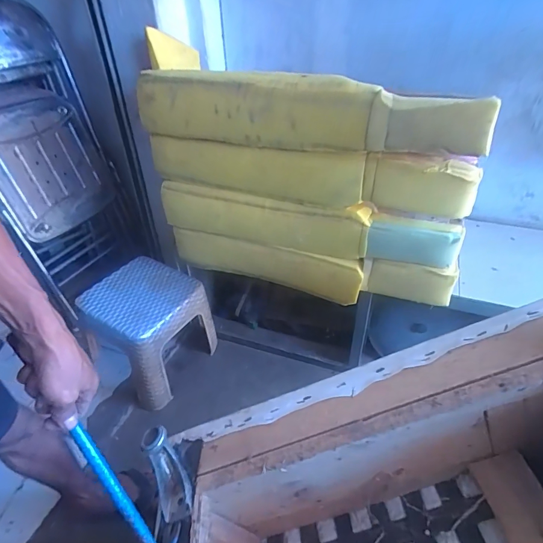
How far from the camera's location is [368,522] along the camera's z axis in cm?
61.9

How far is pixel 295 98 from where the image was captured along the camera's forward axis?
2.236ft

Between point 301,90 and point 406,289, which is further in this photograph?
point 406,289

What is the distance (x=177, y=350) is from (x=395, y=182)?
901 millimetres

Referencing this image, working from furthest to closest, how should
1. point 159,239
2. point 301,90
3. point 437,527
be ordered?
point 159,239 > point 301,90 > point 437,527

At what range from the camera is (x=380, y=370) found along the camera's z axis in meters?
0.550

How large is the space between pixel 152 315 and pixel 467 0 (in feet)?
3.523

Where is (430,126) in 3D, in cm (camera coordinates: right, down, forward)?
(27.5, -25.1, 63.3)

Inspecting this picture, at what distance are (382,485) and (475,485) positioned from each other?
0.145 meters

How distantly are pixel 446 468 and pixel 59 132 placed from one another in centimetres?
128.8

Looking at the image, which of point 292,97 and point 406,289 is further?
point 406,289

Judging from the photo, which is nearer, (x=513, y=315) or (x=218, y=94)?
(x=513, y=315)

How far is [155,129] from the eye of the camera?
84.5 centimetres

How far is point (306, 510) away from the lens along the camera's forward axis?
631 millimetres

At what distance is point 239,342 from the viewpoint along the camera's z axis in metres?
1.278

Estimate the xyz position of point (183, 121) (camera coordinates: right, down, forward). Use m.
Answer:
(-0.187, -0.318, 0.777)

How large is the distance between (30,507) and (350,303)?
0.913m

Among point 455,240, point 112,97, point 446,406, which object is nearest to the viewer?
point 446,406

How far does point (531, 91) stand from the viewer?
0.976m

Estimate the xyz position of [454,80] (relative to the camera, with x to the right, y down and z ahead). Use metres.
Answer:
(0.590, -0.613, 1.177)

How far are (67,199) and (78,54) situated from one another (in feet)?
1.344

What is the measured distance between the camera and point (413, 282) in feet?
2.795

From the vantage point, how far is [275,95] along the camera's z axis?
2.244 feet
